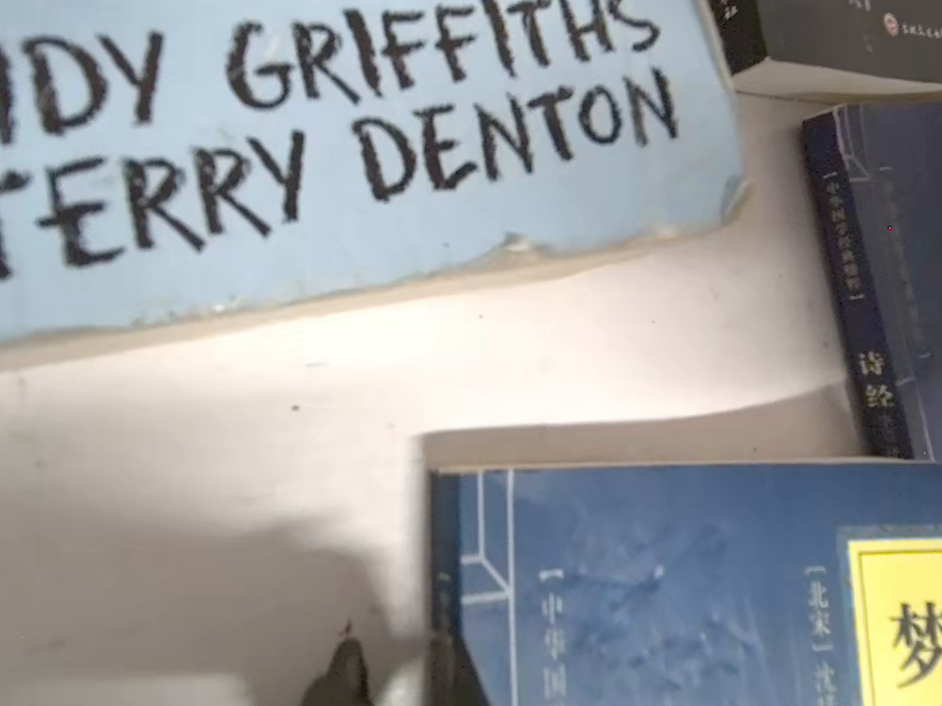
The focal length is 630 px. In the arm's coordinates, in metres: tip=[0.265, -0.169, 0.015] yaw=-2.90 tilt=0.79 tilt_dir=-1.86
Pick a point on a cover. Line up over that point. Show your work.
Cover: pixel (161, 40)
Spot straight below the gripper: (373, 653)
Offset right in the image ≈ -0.041 m
Offset up in the image ≈ 0.077 m
Image right, in the arm's axes = (cos(yaw), sin(yaw)) = (cos(-2.90), sin(-2.90)) = (-0.971, -0.239)
Image up, in the arm's axes = (-sin(yaw), cos(yaw)) = (0.239, -0.971)
Move = offset right × image right + offset up × image up = -0.041 × (-0.971, -0.239) + 0.077 × (0.239, -0.971) = (0.058, -0.065) m
New position = tip + move = (0.265, -0.169) + (0.058, -0.065) = (0.323, -0.234) m
Distance to move = √(0.058² + (-0.065)²) = 0.087 m
Lined up before the move (within 0.02 m)? 0.087 ≥ 0.02, so no
